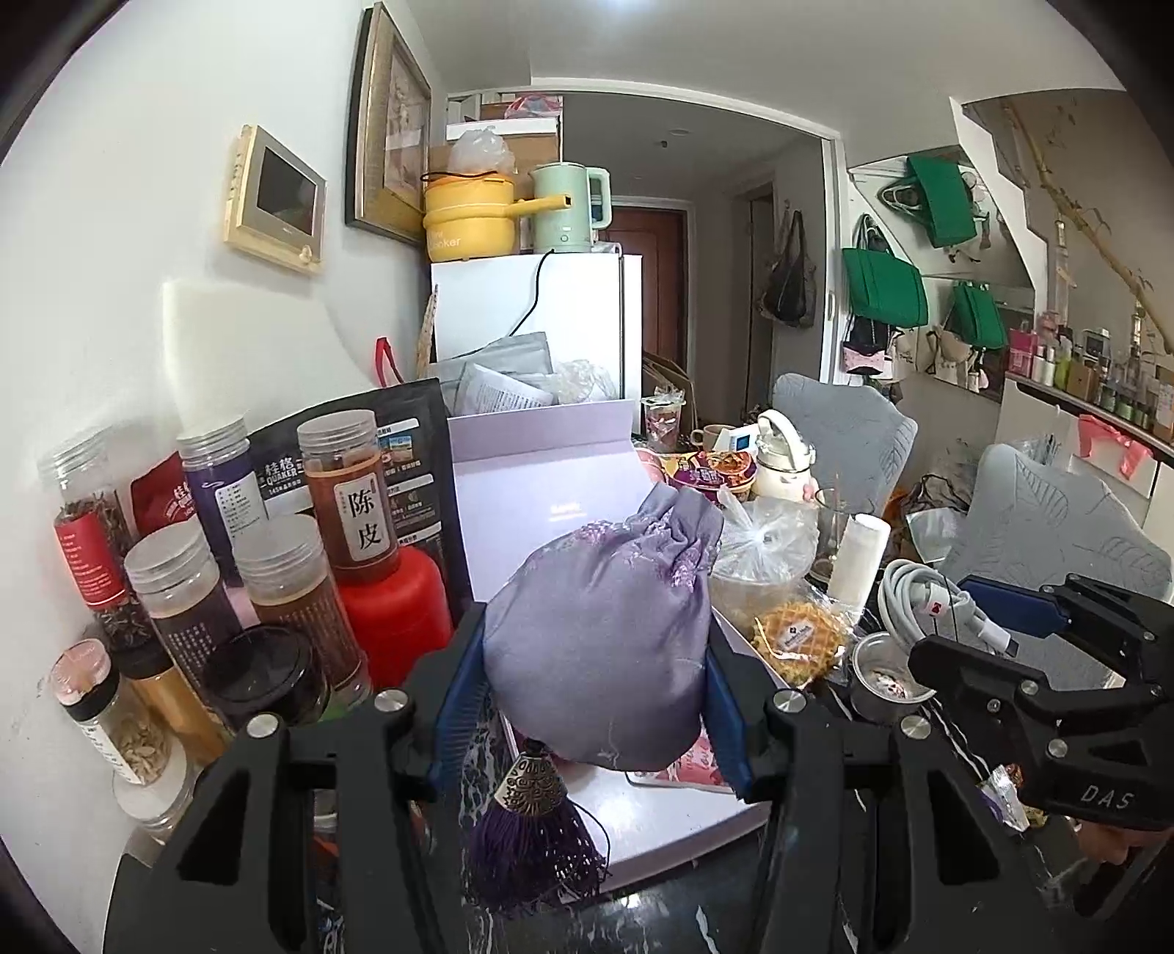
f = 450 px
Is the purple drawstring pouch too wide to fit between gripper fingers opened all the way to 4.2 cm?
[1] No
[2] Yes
2
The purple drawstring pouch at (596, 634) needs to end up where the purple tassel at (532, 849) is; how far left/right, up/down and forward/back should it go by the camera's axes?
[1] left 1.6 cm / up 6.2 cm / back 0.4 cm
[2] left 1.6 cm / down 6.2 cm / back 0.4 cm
2
